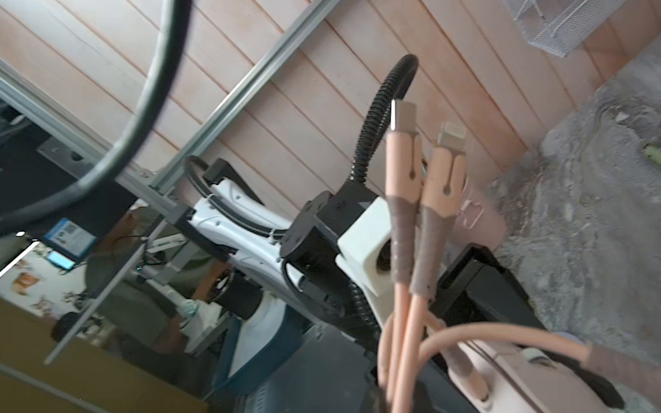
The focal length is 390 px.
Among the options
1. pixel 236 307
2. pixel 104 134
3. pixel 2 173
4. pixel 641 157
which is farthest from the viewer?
pixel 236 307

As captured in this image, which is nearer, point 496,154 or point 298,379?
point 496,154

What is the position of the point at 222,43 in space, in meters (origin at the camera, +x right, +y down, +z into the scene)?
(-0.174, -0.256, 0.677)

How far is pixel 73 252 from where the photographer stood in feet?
2.771

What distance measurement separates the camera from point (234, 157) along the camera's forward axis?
0.768 meters

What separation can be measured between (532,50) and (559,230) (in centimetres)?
32.5

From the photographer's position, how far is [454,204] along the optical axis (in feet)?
0.285

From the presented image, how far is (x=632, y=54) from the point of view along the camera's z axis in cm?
62.0

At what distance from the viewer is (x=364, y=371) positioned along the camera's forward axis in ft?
2.267

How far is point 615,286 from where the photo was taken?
0.414 meters

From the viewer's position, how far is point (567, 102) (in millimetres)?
679

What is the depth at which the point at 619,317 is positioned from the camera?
1.288 feet

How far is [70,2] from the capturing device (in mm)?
667

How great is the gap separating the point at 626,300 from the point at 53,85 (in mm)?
902

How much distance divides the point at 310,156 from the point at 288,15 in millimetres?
237

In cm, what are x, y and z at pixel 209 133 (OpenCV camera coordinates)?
(-20.5, -12.2, 72.5)

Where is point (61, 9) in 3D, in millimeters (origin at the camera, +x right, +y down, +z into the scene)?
(-410, -290, 672)

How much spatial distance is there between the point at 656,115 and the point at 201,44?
726mm

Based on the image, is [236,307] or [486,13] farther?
[236,307]

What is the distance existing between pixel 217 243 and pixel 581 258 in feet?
1.523

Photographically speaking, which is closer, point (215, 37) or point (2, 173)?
point (215, 37)

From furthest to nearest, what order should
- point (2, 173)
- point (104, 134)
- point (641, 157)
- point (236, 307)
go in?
1. point (236, 307)
2. point (2, 173)
3. point (104, 134)
4. point (641, 157)

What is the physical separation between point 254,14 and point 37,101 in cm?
37.8
